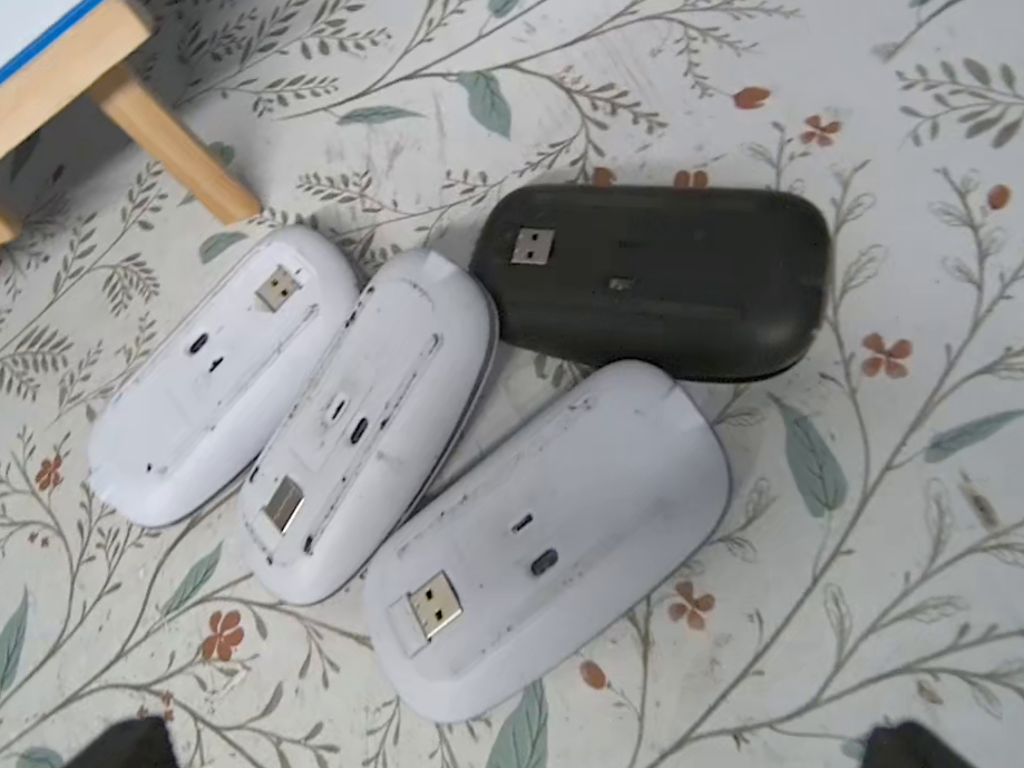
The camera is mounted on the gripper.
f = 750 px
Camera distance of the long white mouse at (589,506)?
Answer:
204 millimeters, roughly.
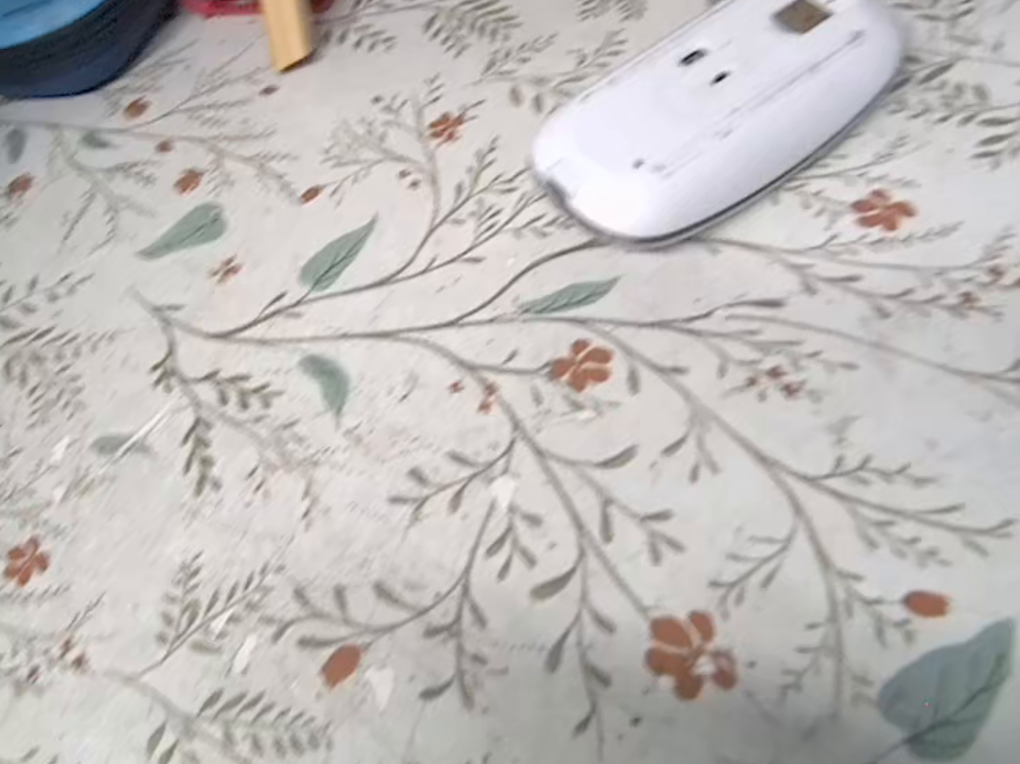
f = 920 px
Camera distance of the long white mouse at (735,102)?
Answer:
251 millimeters, roughly.
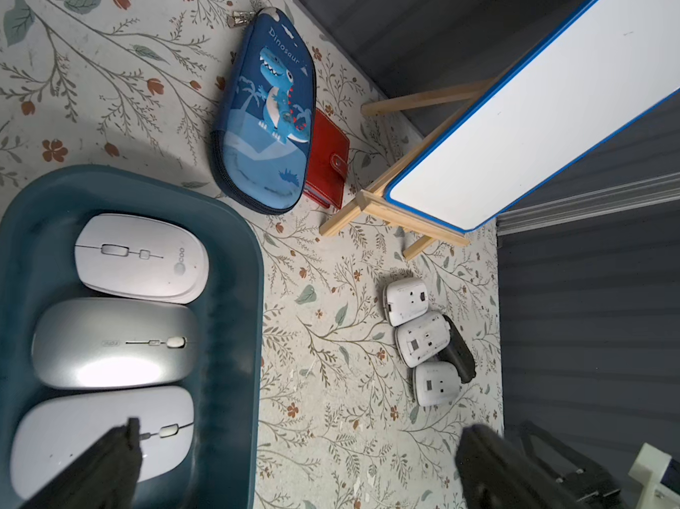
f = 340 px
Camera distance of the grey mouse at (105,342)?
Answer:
225 millimeters, roughly.
